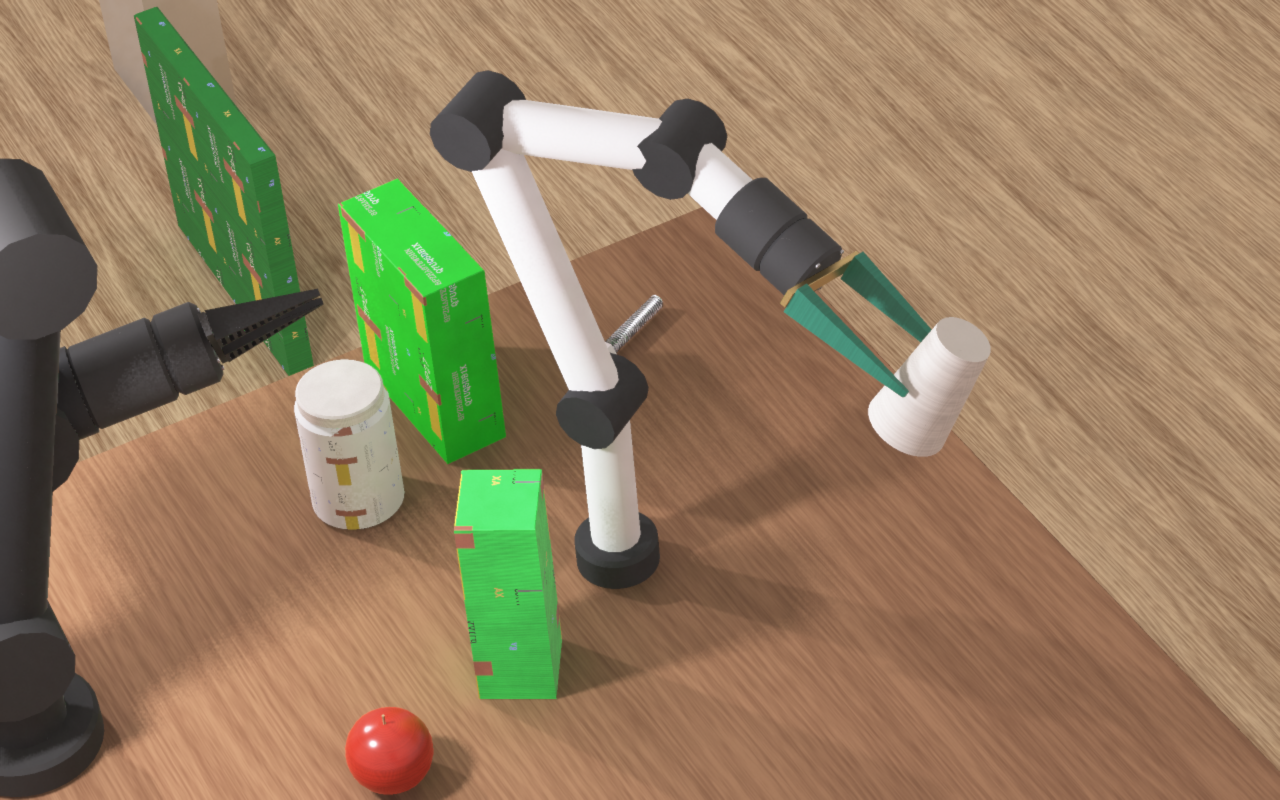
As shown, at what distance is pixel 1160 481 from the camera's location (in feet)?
13.405

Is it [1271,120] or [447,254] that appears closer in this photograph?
[447,254]

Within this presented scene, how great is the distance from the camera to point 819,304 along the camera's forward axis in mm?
2542

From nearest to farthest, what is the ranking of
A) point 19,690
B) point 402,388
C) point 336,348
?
point 19,690, point 402,388, point 336,348

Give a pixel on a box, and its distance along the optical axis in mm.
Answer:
(508, 583), 2691 mm

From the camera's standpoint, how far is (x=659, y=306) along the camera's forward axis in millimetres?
3142

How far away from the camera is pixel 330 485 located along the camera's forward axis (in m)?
2.917

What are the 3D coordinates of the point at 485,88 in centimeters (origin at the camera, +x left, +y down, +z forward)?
(12.6, -25.4, 260.3)

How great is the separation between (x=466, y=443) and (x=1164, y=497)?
1344 millimetres

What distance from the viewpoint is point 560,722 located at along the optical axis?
276.7cm

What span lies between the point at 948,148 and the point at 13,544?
7.502 ft

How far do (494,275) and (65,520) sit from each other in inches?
60.76

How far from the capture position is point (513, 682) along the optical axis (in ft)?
9.105

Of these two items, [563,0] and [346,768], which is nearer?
[346,768]

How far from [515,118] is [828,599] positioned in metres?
0.552

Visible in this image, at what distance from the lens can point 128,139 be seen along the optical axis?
475.8 centimetres

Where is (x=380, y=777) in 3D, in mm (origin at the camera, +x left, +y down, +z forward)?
(218, 317, 2680)

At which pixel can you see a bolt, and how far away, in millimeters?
(634,324), 3118 millimeters

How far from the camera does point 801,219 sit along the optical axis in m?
2.582
